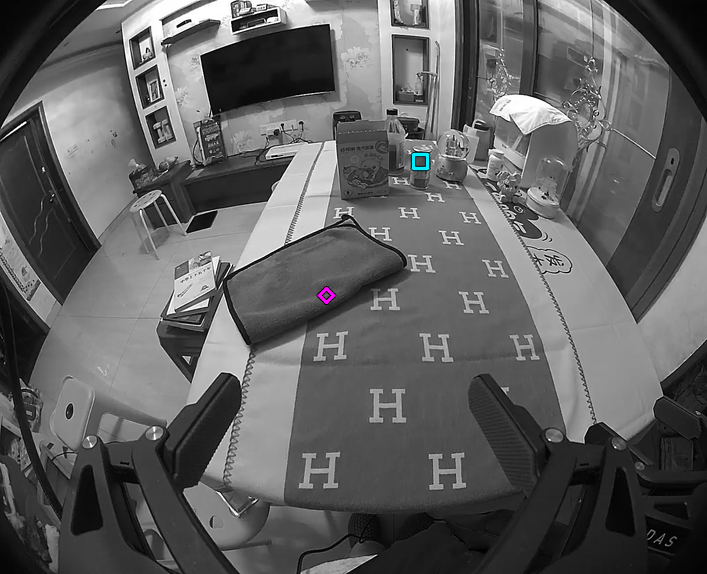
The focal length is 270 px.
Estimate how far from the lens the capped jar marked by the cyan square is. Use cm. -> 61.9
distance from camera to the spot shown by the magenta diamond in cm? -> 42.6
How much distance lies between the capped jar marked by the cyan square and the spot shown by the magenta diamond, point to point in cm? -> 45.2
